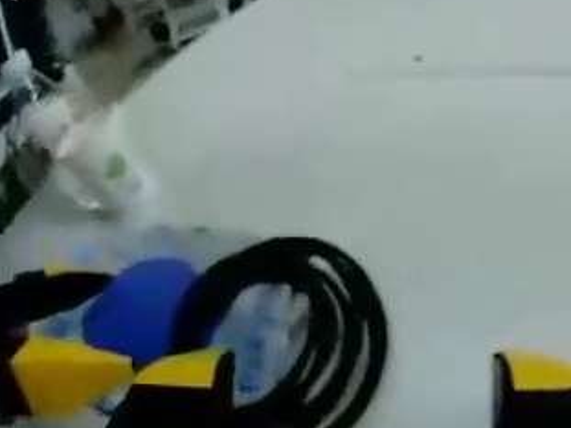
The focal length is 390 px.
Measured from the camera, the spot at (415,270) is 7.3 inches away.
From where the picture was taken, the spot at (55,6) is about 163.7 inches away.
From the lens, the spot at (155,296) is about 9.1 inches away.
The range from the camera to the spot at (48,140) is 12.5 inches.
